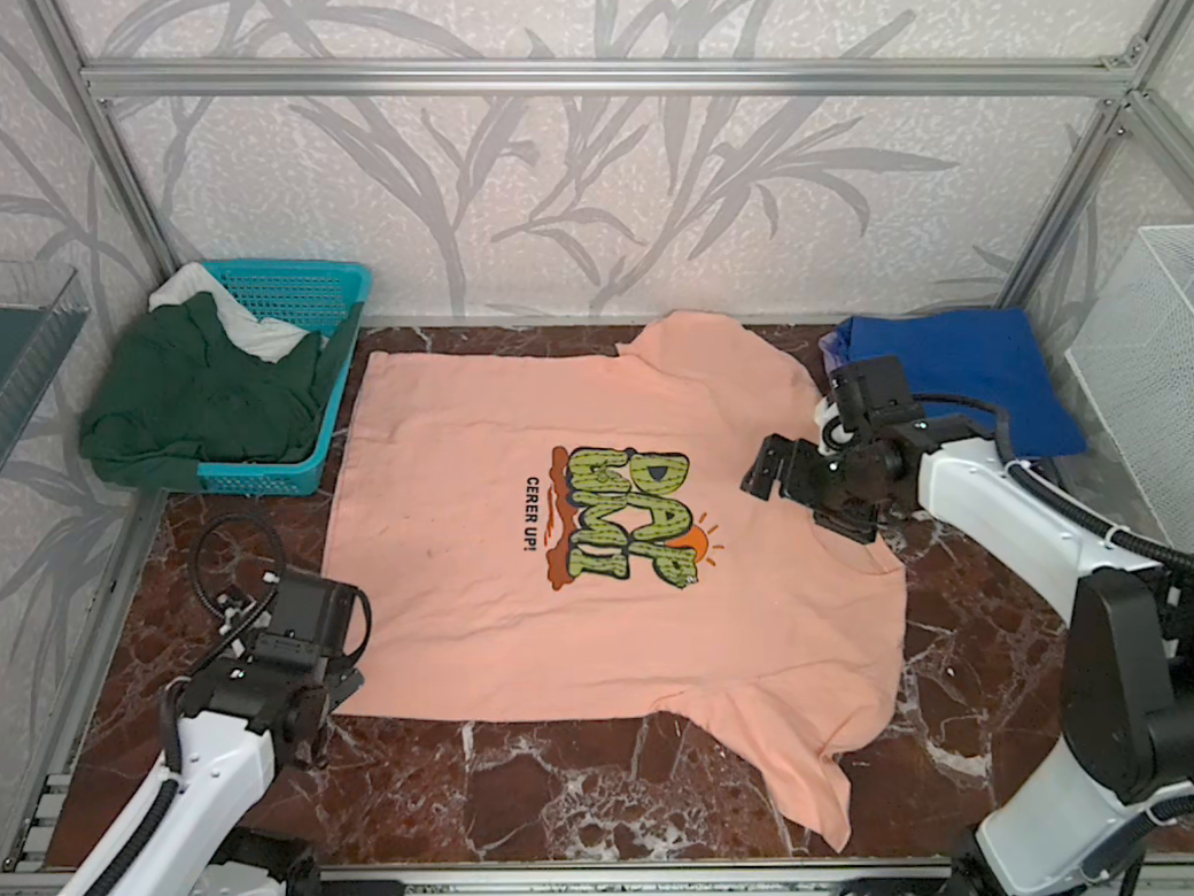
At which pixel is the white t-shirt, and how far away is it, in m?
(270, 339), 1.210 m
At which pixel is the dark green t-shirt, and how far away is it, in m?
(169, 395), 1.058 m
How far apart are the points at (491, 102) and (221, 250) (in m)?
0.448
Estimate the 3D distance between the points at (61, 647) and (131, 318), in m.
0.417
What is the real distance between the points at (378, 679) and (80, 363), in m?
0.524
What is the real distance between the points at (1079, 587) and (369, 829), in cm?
65.3
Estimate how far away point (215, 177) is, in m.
1.092
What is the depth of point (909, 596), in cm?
95.8
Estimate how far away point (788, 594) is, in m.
0.962
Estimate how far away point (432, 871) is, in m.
0.792
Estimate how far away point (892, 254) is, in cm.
120.6
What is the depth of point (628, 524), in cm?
102.4
